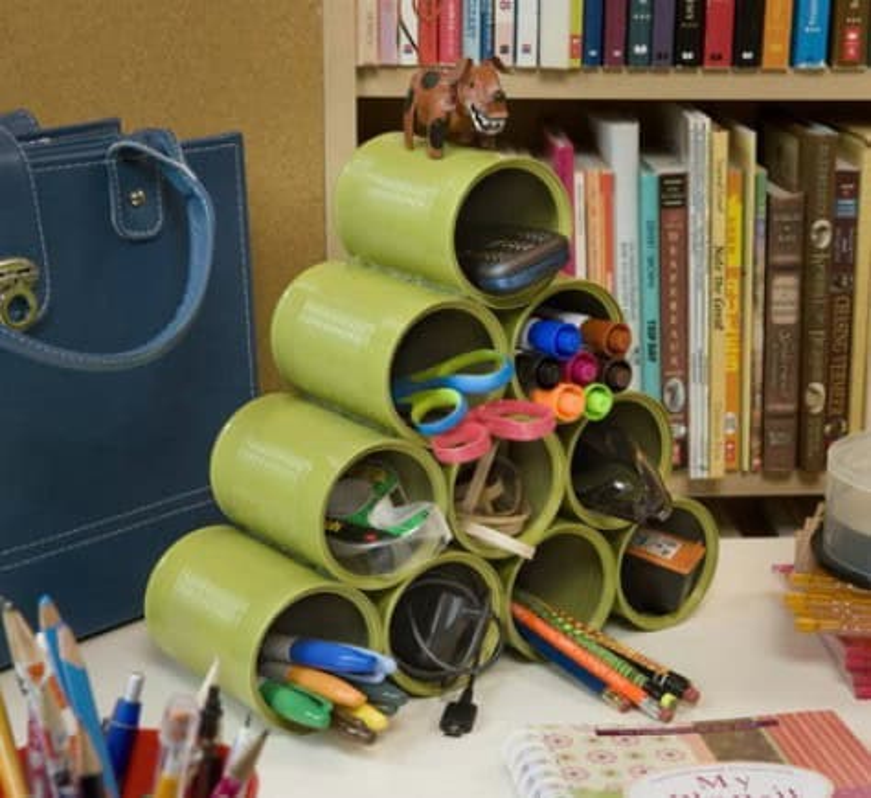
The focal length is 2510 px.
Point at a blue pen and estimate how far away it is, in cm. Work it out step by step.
Location: (328, 657)
Endpoints: (263, 644), (394, 668)
Apparent size = sqrt((394 - 263)**2 + (668 - 644)**2) = 133 px
True size ~ 6.7 cm
Depth = focal length * true size / apparent size = 2510 * 6.7 / 133 = 126.4 cm
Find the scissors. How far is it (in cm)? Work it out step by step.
Location: (493, 427)
Endpoints: (432, 449), (552, 410)
Apparent size = sqrt((552 - 432)**2 + (449 - 410)**2) = 126 px
True size ~ 6.5 cm
Depth = focal length * true size / apparent size = 2510 * 6.5 / 126 = 129.5 cm
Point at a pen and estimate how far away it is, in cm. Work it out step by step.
Location: (124, 725)
Endpoints: (118, 782), (135, 673)
Apparent size = sqrt((135 - 118)**2 + (782 - 673)**2) = 110 px
True size ~ 4.6 cm
Depth = focal length * true size / apparent size = 2510 * 4.6 / 110 = 105.0 cm
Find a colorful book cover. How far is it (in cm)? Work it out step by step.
Location: (715, 300)
Endpoints: (715, 477), (719, 127)
Apparent size = sqrt((719 - 715)**2 + (477 - 127)**2) = 350 px
True size ~ 23.7 cm
Depth = focal length * true size / apparent size = 2510 * 23.7 / 350 = 170.0 cm
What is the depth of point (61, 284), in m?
1.339
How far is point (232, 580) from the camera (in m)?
1.293
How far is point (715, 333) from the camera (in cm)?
170.7
